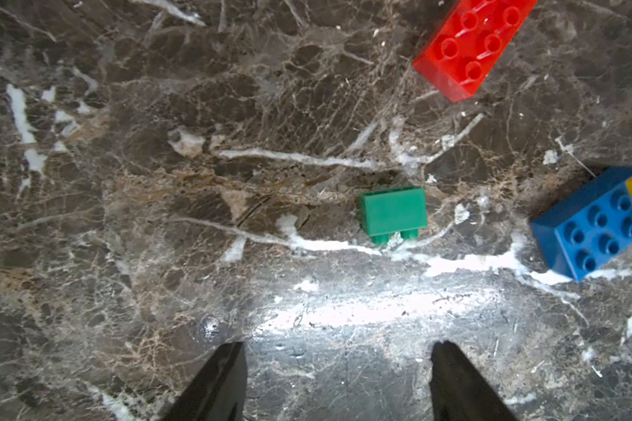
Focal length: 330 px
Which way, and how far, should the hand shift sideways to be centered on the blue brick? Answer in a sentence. That's 14cm to the right.
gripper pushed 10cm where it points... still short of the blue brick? No.
